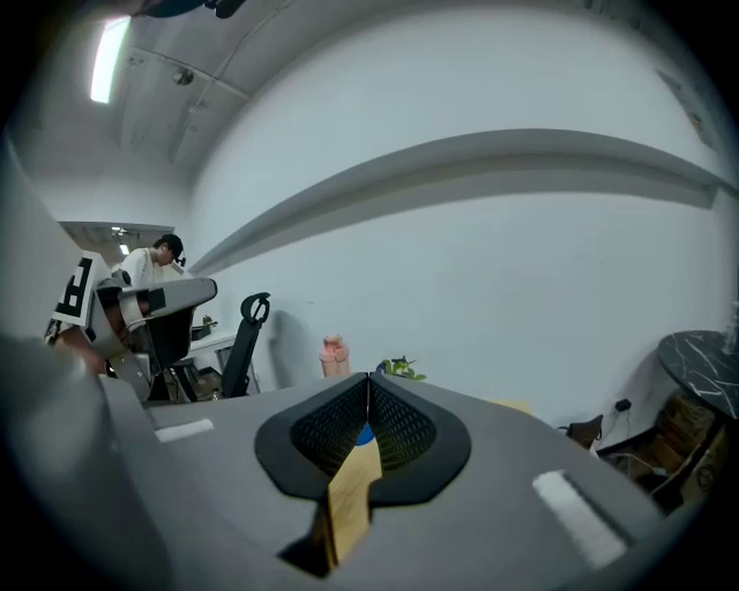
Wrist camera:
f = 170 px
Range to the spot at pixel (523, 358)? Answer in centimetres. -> Around 48.8 cm
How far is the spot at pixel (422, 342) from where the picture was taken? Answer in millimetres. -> Around 650 mm
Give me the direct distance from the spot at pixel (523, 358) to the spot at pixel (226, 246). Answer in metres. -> Around 1.960 m
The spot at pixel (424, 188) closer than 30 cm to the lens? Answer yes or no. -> No
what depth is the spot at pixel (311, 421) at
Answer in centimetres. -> Around 6.2 cm
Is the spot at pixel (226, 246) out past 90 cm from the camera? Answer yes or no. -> Yes
